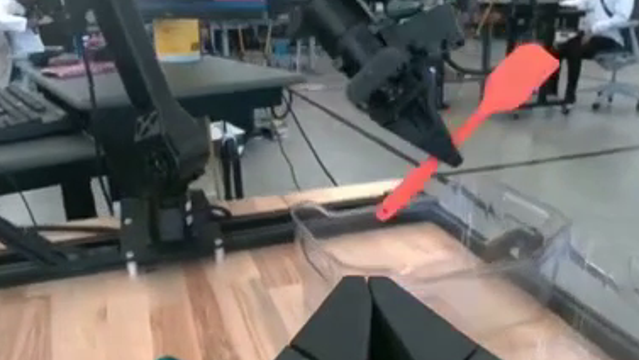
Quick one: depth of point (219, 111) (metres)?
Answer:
1.047 m
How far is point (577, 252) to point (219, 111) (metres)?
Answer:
0.698 m
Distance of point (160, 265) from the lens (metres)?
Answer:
0.680 m
